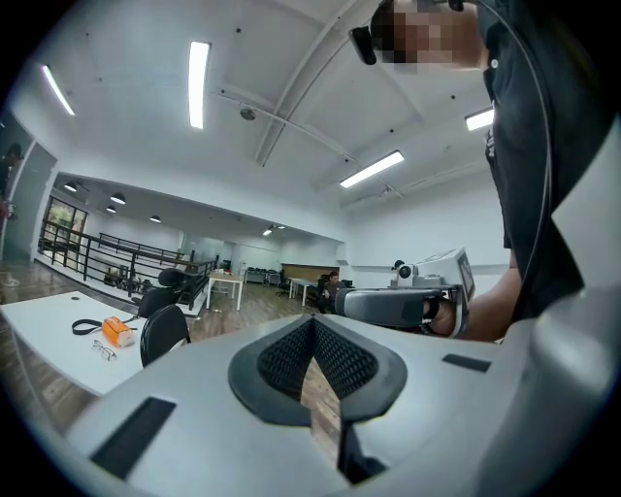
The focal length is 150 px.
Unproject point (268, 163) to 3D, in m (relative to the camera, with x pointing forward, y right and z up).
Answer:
(3.017, -0.945, 1.811)

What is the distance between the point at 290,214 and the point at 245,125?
2064 mm

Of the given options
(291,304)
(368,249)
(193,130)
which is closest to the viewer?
(193,130)

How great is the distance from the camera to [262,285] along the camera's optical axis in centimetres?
675.4

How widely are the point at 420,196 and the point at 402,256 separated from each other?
1.38 metres

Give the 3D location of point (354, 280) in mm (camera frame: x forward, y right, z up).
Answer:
(3842, 1229, -1018)

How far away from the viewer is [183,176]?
220.6 cm

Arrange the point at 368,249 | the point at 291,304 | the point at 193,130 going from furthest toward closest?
the point at 291,304, the point at 368,249, the point at 193,130

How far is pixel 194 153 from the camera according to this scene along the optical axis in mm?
2289

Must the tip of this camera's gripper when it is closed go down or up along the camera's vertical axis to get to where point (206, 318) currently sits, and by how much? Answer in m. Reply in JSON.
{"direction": "down", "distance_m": 1.375}

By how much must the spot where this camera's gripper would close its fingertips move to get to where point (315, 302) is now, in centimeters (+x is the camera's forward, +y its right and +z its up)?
(493.7, 20.7, -209.5)

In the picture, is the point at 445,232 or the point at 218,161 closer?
the point at 445,232

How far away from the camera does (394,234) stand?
10.107 ft

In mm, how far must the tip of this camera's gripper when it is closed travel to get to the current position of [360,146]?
2936

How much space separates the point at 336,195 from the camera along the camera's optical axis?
3903 millimetres

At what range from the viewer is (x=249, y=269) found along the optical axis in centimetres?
621.9

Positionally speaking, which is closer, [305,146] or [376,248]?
[305,146]

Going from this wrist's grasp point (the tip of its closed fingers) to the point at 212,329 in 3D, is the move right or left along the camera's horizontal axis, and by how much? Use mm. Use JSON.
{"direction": "left", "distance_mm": 1586}

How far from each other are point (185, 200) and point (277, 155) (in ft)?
6.87

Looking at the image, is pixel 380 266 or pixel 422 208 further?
pixel 380 266

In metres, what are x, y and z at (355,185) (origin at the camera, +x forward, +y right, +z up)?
(3.300, 1.102, 1.380)

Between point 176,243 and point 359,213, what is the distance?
8.14 m

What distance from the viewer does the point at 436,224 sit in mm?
2346

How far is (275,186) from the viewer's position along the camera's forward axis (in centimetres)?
324.7

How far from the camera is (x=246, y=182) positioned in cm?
290.3

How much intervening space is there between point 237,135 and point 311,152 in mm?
1527

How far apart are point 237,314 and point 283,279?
3274mm
